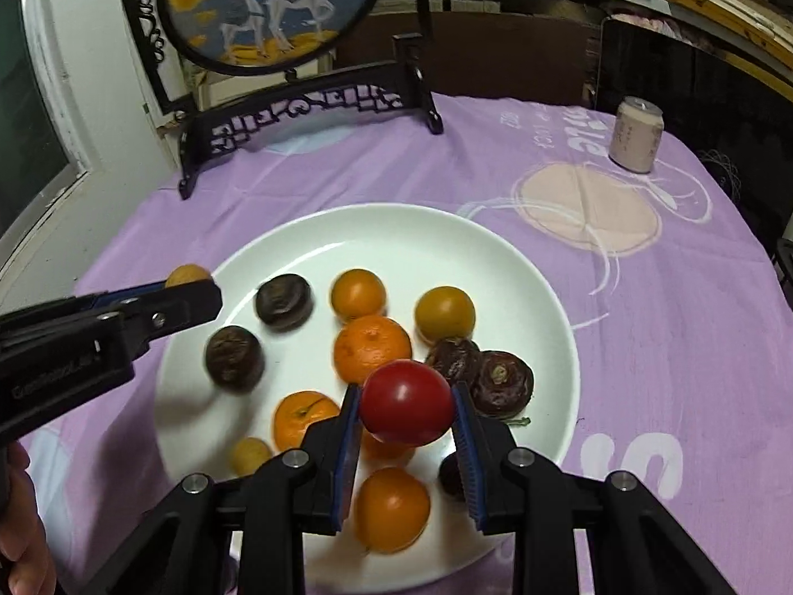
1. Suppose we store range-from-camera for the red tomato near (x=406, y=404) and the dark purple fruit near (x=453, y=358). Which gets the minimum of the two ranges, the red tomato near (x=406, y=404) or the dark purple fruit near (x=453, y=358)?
the red tomato
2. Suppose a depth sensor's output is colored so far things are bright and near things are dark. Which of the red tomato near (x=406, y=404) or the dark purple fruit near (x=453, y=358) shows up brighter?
the dark purple fruit
